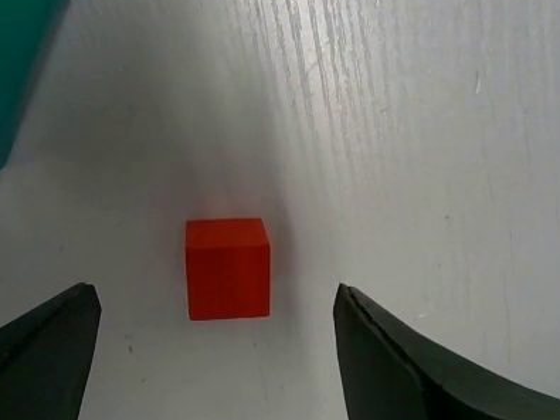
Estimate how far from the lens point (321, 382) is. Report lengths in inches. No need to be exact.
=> 8 in
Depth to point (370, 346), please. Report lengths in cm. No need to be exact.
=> 11 cm
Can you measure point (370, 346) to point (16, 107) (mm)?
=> 110 mm
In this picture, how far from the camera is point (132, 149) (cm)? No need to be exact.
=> 17 cm
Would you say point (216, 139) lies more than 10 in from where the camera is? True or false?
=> False
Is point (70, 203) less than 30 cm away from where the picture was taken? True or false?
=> True
